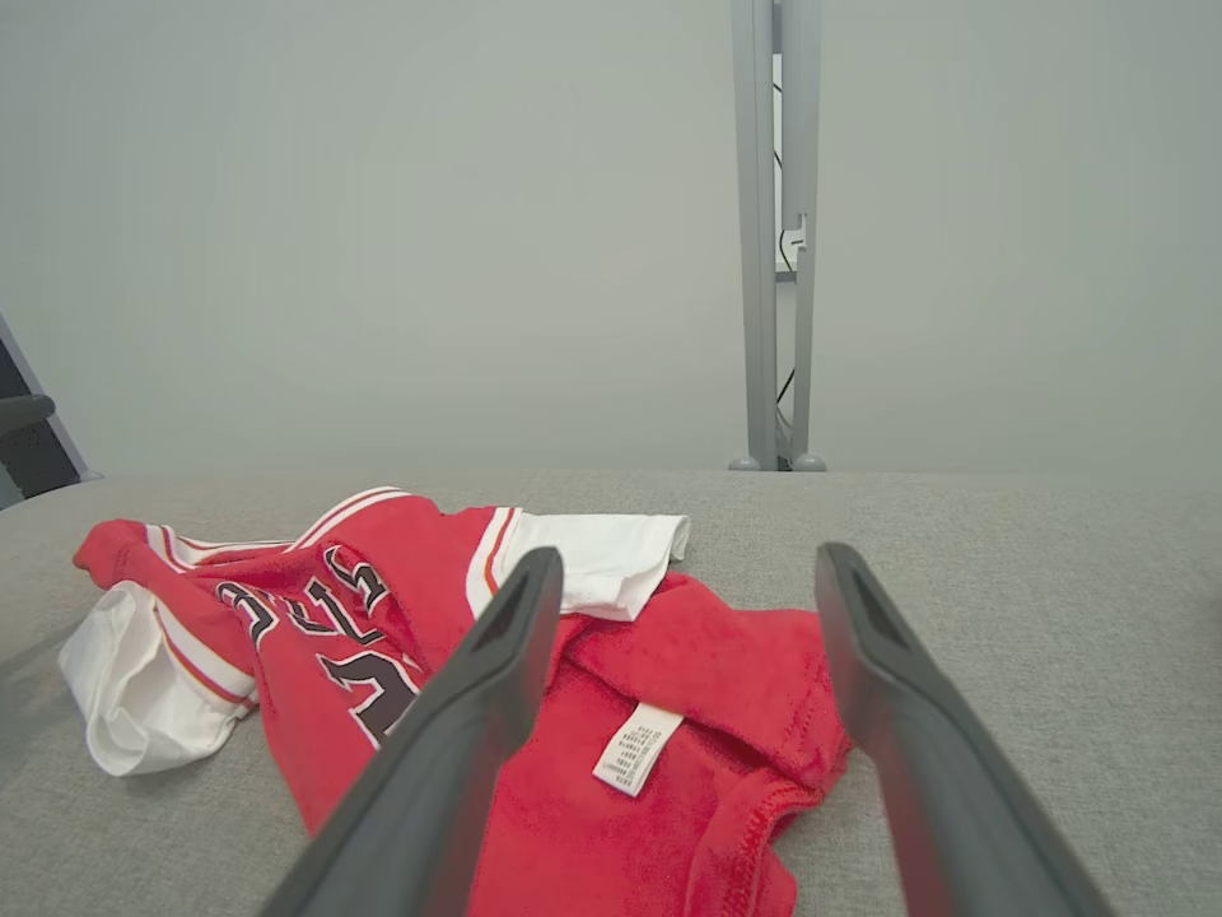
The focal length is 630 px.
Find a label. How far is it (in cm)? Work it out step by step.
Pixel: (635, 746)
Opposite edges: (613, 786), (659, 708)
Size in the image = sqrt((659 - 613)**2 + (786 - 708)**2) = 91 px
Actual size ~ 2.9 cm
Depth = focal length * actual size / size in the image = 630 * 2.9 / 91 = 20.1 cm
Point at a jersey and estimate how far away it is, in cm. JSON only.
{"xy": [707, 651], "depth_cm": 22.5}
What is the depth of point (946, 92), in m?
0.534
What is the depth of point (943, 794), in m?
0.063
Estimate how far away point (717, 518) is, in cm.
37.6
